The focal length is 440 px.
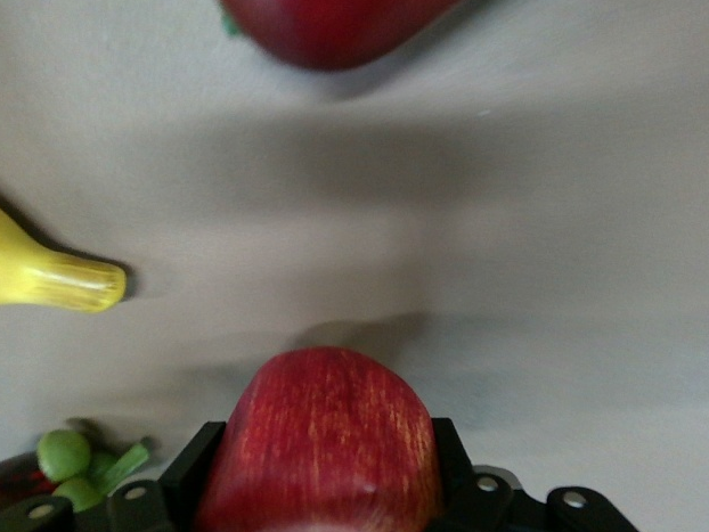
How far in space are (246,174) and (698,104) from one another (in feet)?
0.433

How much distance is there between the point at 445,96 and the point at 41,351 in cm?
17.5

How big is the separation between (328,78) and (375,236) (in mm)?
50

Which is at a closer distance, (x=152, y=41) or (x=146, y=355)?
(x=152, y=41)

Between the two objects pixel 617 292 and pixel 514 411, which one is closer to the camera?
pixel 617 292

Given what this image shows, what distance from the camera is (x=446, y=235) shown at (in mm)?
143

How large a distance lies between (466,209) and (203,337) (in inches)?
4.15

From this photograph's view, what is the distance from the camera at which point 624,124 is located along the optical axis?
126mm

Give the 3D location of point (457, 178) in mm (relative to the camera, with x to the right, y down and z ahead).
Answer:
(32, -27, 135)

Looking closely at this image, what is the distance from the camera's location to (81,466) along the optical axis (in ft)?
0.569

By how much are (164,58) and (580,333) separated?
0.161m

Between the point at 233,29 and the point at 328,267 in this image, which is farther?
the point at 328,267

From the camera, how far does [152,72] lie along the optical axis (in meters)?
0.126

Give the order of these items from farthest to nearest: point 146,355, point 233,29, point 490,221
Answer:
point 146,355 > point 490,221 > point 233,29

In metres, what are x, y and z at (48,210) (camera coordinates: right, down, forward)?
(-0.101, -0.018, 0.146)

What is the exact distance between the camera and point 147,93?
5.06 inches

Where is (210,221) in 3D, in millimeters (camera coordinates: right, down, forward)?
(-47, -15, 145)

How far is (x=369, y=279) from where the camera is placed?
15.1 cm

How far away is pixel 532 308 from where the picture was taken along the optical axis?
15.3 cm

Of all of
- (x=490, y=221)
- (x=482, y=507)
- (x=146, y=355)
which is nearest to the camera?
(x=482, y=507)

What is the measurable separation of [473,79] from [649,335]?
0.364 ft

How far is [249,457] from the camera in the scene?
110mm

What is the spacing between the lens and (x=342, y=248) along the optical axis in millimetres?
147
